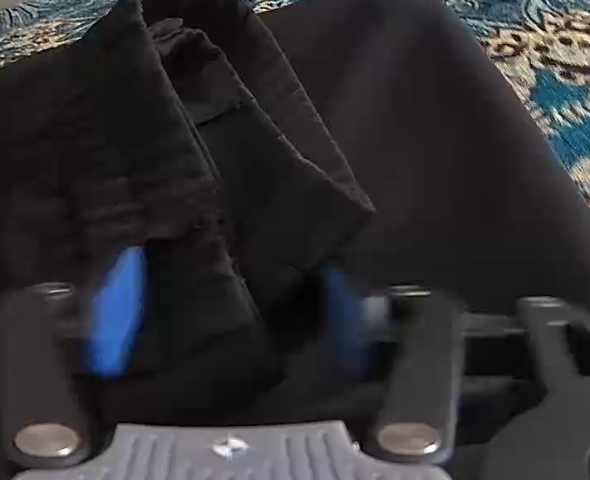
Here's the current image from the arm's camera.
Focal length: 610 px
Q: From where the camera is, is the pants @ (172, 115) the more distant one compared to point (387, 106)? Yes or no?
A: no
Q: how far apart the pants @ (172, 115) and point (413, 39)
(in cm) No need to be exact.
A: approximately 11cm
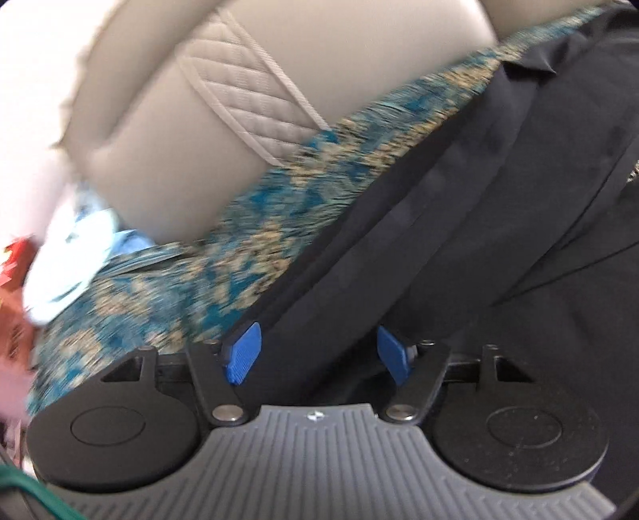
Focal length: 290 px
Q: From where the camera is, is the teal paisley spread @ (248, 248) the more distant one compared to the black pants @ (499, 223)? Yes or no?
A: yes
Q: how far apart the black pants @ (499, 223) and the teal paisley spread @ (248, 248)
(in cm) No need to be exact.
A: approximately 26cm
